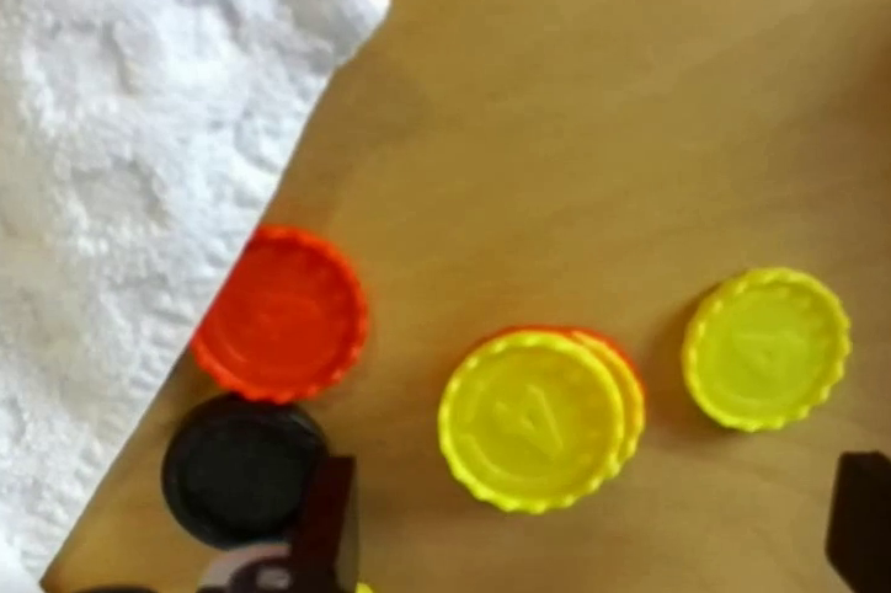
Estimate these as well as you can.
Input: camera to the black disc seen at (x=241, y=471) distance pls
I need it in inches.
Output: 6.6 in
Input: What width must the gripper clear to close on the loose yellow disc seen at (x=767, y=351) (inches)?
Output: 1.3 in
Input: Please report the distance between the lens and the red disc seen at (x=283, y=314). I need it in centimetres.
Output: 15.8 cm
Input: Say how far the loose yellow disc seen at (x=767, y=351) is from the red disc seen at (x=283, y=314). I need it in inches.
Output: 3.6 in
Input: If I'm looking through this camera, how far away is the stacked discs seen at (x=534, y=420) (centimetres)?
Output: 15.5 cm
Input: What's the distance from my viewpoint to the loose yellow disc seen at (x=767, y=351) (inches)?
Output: 6.7 in
